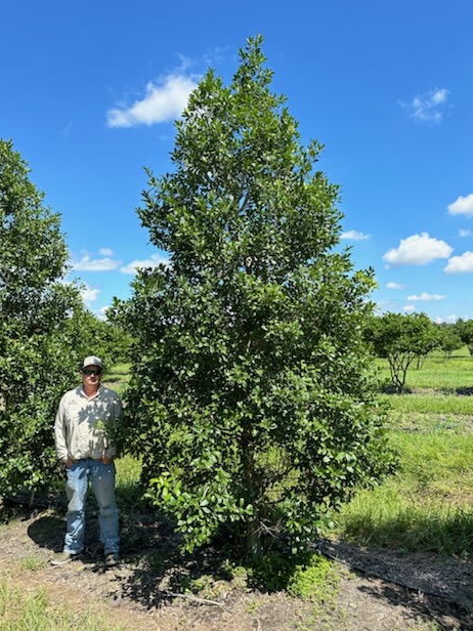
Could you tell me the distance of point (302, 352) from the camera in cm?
410

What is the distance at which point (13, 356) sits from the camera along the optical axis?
5298 mm

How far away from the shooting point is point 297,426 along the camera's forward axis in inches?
141

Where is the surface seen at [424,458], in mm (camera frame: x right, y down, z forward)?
(3456, 2626, 8283)

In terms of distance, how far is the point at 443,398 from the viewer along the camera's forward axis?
1690 cm

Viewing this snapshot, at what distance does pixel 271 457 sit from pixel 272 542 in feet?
3.17

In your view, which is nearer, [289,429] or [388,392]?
[289,429]

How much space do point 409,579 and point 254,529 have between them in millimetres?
1533

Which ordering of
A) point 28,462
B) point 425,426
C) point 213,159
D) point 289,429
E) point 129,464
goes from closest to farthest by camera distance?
point 289,429, point 213,159, point 28,462, point 129,464, point 425,426

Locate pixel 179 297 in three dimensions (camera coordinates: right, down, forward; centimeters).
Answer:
(-50, -16, 397)

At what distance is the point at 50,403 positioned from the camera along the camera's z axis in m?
5.41

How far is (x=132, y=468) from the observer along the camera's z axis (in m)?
8.11

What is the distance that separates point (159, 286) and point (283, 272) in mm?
1180

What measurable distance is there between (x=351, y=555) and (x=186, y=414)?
253cm

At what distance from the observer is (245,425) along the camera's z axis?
13.3ft

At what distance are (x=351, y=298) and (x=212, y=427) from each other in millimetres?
1745

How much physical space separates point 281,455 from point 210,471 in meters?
0.75

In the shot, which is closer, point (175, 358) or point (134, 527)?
point (175, 358)

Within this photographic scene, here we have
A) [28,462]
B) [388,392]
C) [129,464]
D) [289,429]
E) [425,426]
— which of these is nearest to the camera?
[289,429]

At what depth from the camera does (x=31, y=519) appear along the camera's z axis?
597 centimetres

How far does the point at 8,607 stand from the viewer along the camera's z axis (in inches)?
151

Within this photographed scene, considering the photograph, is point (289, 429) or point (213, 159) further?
point (213, 159)

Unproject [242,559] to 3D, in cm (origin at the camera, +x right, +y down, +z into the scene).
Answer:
(6, 240, 441)
